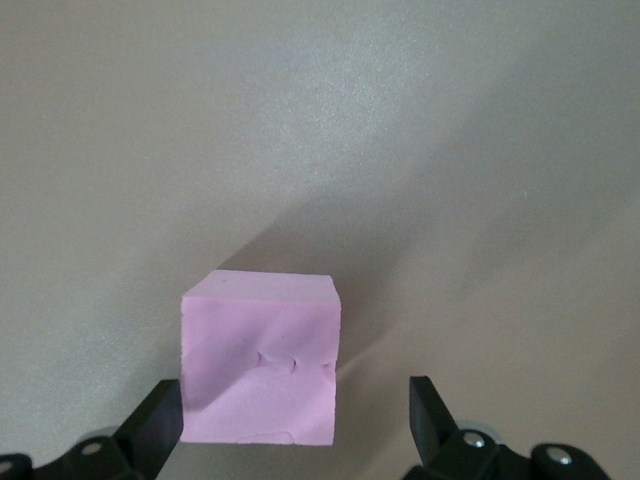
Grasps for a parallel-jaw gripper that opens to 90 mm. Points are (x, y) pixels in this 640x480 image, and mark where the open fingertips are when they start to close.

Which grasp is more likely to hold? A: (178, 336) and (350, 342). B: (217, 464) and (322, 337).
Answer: A

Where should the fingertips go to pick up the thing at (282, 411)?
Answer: [[175, 341], [353, 347]]

